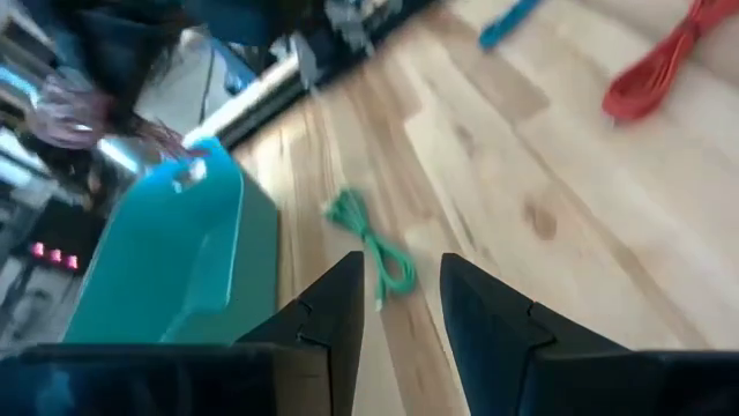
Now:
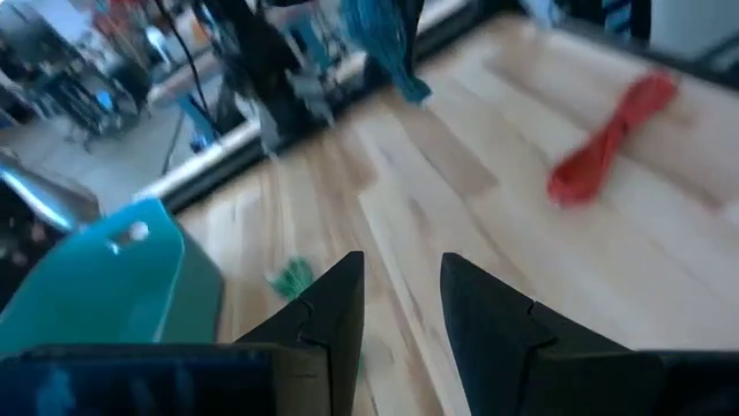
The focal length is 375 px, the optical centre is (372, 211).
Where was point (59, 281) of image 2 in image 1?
[137, 218]
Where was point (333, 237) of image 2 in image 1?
[381, 167]
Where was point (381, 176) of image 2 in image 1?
[425, 104]
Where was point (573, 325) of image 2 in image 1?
on the gripper
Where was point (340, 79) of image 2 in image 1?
[378, 2]
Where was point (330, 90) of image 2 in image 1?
[367, 16]
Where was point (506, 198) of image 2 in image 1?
[558, 119]
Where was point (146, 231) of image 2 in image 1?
[204, 169]
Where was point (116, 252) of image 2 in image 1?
[181, 190]
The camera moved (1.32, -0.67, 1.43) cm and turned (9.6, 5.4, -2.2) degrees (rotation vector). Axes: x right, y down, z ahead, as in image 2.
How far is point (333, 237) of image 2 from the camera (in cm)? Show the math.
Same point in image 1: (381, 167)
Lens distortion: small
With the camera's turn undone = (381, 167) rotated by (-9.6, -5.4, 2.2) degrees = (346, 230)
Shift in x = 346 − 333 = 13 px
Pixels from centre = 346 − 372 = -26 px
Depth = (focal length × move right − pixels from centre × move ahead) / shift = (375 × 1.32 − (-26) × 1.43) / 13 = (495 − (-37.18)) / 13 = 532.18 / 13 = 40.9 cm
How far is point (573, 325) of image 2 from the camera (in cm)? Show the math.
Same point in image 1: it moves with the camera, so can't triangulate
Depth by eye ≈ 6.6 cm
